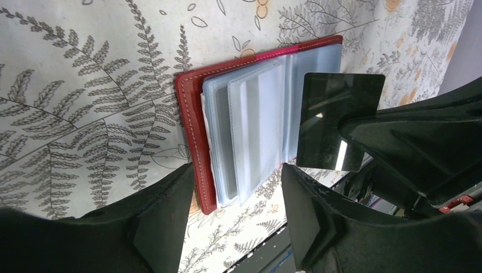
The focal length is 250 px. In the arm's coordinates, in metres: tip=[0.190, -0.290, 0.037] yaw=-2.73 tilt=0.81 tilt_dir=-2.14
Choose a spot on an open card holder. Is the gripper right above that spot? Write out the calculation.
Open card holder: at (191, 130)
Spot straight below the gripper: (222, 159)
Error right in the picture ~ -0.016 m
Error up in the picture ~ 0.022 m
Picture right, in the arm's axes = (cos(yaw), sin(yaw)) = (cos(-2.73), sin(-2.73)) = (-0.916, -0.400)
Picture up, in the arm's axes = (-sin(yaw), cos(yaw)) = (0.400, -0.916)
Move = error right * picture right + error up * picture up = -0.016 * (-0.916, -0.400) + 0.022 * (0.400, -0.916) = (0.023, -0.014) m
Target = tip + move = (0.190, -0.290) + (0.023, -0.014) = (0.213, -0.304) m
Length of the move = sqrt(0.023**2 + (-0.014)**2) = 0.027 m
Lined up (within 0.02 m)? 0.027 >= 0.02, so no
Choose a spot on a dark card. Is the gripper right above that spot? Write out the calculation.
Dark card: at (332, 116)
Spot straight below the gripper: (222, 159)
Error right in the picture ~ 0.088 m
Error up in the picture ~ 0.015 m
Picture right, in the arm's axes = (cos(yaw), sin(yaw)) = (cos(-2.73), sin(-2.73)) = (-0.916, -0.400)
Picture up, in the arm's axes = (-sin(yaw), cos(yaw)) = (0.400, -0.916)
Move = error right * picture right + error up * picture up = 0.088 * (-0.916, -0.400) + 0.015 * (0.400, -0.916) = (-0.075, -0.049) m
Target = tip + move = (0.190, -0.290) + (-0.075, -0.049) = (0.115, -0.339) m
Length of the move = sqrt((-0.075)**2 + (-0.049)**2) = 0.090 m
Lined up (within 0.02 m)? 0.090 >= 0.02, so no
